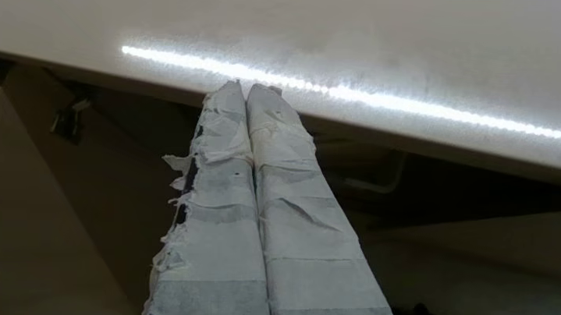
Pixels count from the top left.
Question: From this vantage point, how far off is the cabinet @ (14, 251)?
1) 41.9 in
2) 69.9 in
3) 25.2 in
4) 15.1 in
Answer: 4

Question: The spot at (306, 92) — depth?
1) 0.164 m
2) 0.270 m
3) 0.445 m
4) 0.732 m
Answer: 2

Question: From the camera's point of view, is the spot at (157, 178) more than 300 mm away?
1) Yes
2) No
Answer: 1

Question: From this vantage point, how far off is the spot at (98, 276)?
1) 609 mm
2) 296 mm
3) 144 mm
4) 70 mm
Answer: 1

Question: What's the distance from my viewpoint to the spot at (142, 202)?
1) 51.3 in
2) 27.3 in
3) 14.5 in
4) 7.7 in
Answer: 2

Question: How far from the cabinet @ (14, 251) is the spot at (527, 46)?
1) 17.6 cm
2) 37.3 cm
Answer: 2

